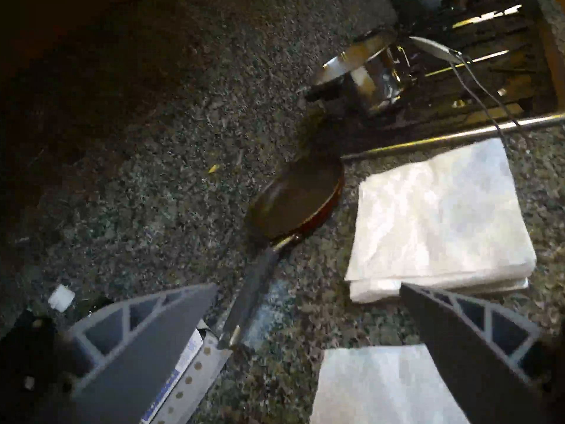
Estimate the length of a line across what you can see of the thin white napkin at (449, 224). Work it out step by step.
Real size ≈ 16.4 cm
Edge pixels: (352, 252), (518, 205)
Apparent size = sqrt((518 - 352)^2 + (252 - 205)^2) = 173 px
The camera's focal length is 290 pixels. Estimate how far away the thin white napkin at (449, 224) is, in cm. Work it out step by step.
Distance = focal length * real size / apparent size = 290 * 16.4 / 173 = 27.5 cm
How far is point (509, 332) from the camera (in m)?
0.068
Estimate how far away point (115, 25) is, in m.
0.423
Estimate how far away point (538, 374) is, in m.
0.054
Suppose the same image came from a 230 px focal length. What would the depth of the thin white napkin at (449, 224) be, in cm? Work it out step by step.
Distance = focal length * real size / apparent size = 230 * 16.4 / 173 = 21.8 cm
